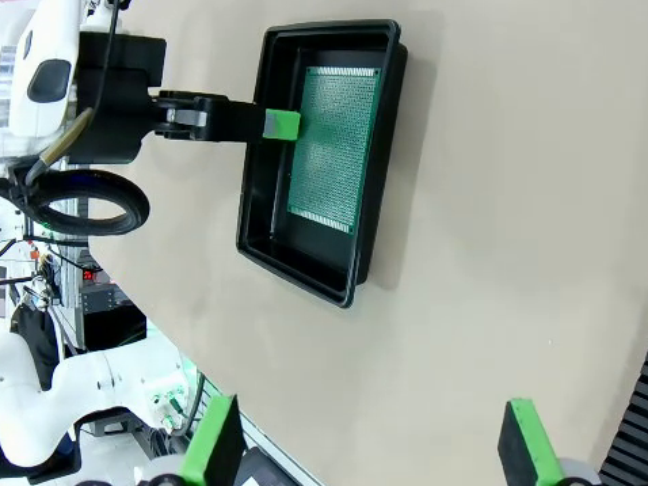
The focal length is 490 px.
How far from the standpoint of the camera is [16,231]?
64.43 inches

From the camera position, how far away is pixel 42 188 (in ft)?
0.934

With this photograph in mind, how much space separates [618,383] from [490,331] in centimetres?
8.4

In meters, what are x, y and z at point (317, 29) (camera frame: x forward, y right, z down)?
(0.327, -0.006, -0.154)

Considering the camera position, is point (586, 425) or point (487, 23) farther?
point (487, 23)

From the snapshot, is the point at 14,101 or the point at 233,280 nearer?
the point at 14,101

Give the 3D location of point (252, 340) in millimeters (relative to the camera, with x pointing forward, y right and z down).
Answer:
(464, -70, 94)

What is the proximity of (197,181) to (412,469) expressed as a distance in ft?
1.224

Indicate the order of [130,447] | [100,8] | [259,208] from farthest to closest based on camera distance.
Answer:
[130,447] → [259,208] → [100,8]

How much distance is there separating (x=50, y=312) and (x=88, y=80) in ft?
6.293

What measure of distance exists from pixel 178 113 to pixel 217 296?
0.246 m

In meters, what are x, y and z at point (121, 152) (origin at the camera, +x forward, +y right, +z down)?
(0.307, -0.138, -0.062)

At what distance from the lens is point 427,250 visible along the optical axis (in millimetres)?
303

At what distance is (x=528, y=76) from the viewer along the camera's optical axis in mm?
243

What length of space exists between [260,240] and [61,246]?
164.1 cm

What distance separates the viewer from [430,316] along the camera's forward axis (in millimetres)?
305

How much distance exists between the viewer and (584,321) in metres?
0.227

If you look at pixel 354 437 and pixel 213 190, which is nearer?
pixel 354 437

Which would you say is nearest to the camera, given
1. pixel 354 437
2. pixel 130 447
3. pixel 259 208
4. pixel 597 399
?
pixel 597 399

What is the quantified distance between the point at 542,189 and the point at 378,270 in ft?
0.432

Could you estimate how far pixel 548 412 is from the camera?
24.4cm

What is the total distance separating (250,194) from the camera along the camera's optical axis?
398 millimetres

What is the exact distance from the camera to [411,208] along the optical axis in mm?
311
